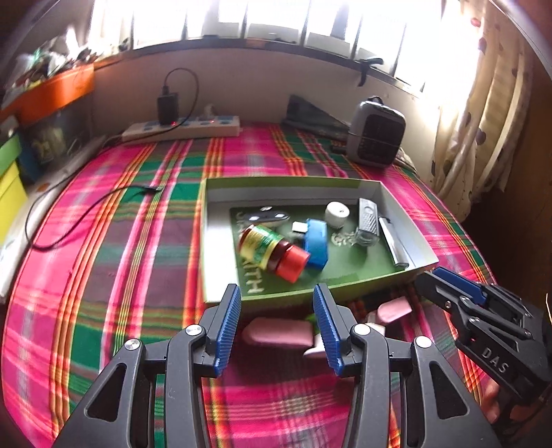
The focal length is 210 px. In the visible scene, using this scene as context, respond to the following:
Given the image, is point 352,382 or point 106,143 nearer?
point 352,382

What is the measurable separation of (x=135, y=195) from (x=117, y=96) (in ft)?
1.210

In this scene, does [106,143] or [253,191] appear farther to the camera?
[106,143]

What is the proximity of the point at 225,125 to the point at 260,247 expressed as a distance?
0.318 meters

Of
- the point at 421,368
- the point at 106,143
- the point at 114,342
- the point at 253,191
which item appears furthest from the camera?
the point at 106,143

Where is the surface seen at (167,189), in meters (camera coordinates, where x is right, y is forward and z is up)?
(-0.143, 0.251, 0.060)

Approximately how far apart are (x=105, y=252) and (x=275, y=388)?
20.6 centimetres

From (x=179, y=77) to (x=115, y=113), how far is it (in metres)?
0.196

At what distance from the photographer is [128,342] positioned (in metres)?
0.062

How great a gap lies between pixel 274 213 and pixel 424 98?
0.672 meters

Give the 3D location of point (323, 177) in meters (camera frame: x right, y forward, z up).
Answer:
(0.059, 0.252, 0.070)

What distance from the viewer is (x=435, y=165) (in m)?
0.460

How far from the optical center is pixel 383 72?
0.412 m

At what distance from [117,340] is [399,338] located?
24.7 centimetres

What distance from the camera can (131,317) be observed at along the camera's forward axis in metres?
0.137

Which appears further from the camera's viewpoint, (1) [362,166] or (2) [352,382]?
(1) [362,166]

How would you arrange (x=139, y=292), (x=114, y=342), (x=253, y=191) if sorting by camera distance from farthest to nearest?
(x=253, y=191)
(x=139, y=292)
(x=114, y=342)

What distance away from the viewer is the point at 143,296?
152 mm

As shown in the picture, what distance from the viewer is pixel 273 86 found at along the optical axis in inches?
16.43

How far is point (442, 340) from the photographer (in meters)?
0.155

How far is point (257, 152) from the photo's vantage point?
1.153 feet

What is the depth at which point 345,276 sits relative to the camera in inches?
7.79

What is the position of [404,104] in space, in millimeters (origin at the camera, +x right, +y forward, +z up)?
(391, 466, 392)
